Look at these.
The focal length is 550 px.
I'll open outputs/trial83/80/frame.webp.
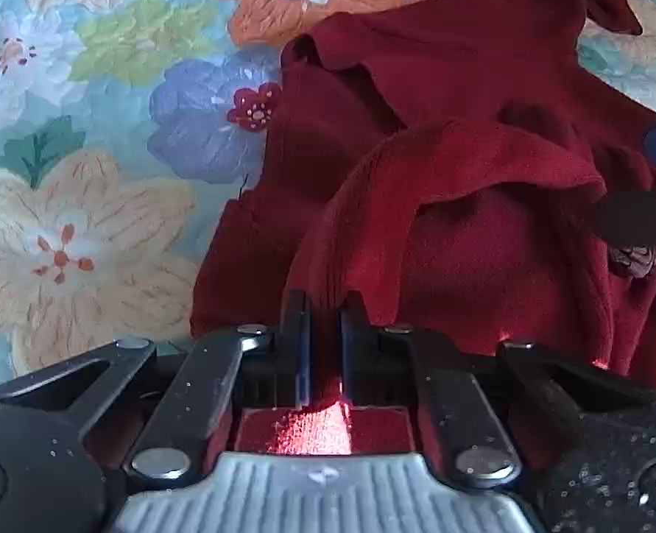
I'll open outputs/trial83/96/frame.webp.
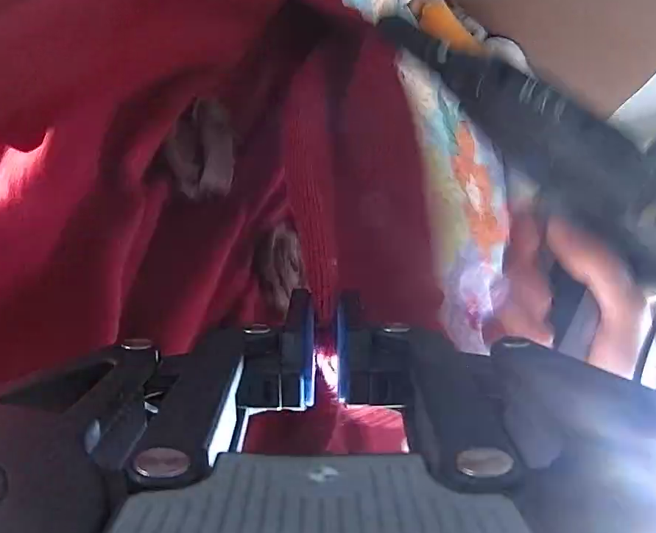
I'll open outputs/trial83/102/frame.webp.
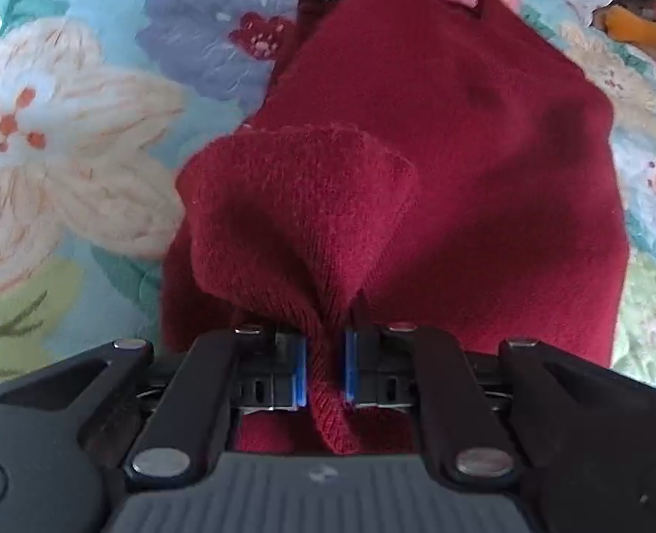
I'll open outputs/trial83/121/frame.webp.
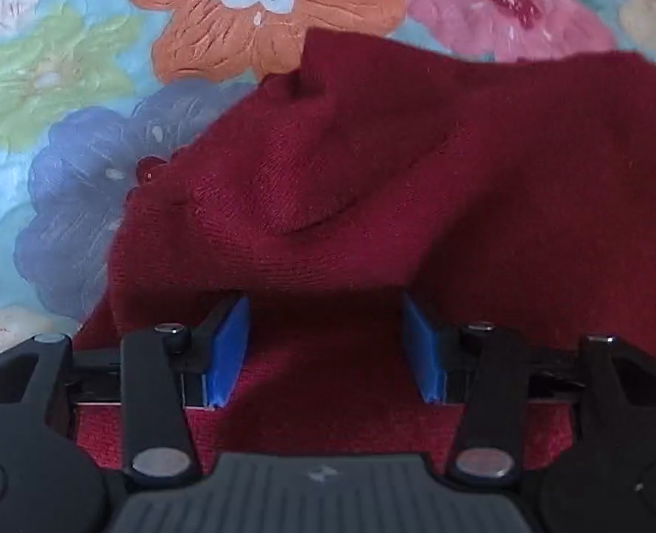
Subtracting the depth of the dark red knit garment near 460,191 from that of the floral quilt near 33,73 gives 12.7cm.
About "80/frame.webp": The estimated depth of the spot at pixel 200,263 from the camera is 28.0cm.
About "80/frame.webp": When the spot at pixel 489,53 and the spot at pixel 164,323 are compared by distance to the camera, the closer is the spot at pixel 164,323.
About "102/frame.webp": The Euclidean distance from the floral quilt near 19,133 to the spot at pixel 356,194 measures 15.1cm.
